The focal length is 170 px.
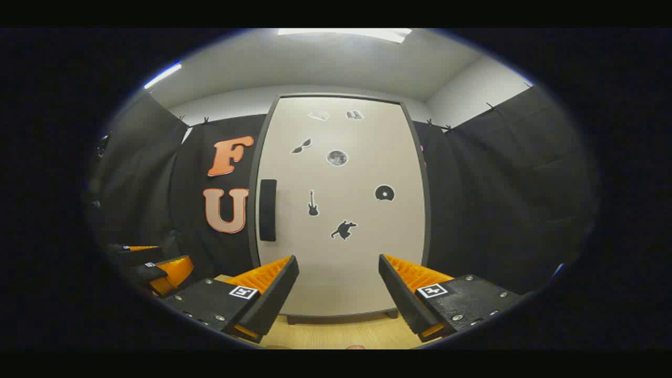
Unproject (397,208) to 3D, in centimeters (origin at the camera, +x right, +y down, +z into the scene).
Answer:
(13.7, 0.6, 33.8)

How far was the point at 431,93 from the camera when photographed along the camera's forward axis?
55.99 inches

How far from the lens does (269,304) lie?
81mm

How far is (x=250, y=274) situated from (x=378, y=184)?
304mm

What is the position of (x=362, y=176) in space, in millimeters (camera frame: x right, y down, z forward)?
(64, -67, 345)

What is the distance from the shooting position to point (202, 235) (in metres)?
0.81

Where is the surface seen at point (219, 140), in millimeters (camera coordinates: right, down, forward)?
(-744, -492, 902)

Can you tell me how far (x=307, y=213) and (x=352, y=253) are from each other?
0.13 m

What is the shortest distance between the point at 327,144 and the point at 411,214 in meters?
0.25

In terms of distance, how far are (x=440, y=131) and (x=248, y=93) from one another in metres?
1.92

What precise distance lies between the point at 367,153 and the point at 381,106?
0.19m

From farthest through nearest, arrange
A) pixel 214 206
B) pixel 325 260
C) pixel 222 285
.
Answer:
pixel 214 206
pixel 325 260
pixel 222 285

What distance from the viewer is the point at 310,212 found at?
0.33 m

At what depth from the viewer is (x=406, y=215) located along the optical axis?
1.109ft

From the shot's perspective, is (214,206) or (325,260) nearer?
(325,260)

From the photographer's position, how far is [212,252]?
32.53 inches

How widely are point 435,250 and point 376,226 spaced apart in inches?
32.82

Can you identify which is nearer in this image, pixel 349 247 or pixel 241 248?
pixel 349 247

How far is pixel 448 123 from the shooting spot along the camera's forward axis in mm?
1341

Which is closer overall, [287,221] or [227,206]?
[287,221]

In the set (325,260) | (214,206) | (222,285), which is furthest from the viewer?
(214,206)

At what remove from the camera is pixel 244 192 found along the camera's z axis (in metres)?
0.90

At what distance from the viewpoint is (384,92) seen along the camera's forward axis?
158.2 centimetres
